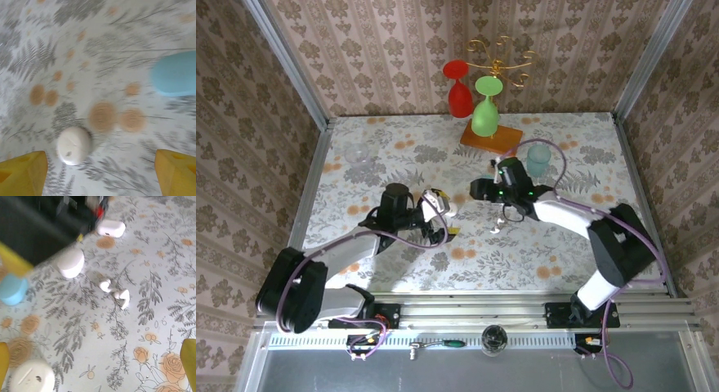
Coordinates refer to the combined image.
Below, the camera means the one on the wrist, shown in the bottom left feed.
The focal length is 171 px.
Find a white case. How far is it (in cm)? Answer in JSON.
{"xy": [70, 263], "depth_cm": 29.3}
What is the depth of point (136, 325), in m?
0.235
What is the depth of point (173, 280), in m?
0.281
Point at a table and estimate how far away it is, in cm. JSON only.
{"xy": [177, 269], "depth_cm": 29.5}
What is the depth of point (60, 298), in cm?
27.8
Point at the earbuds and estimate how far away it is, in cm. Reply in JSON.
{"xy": [105, 286], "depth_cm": 27.4}
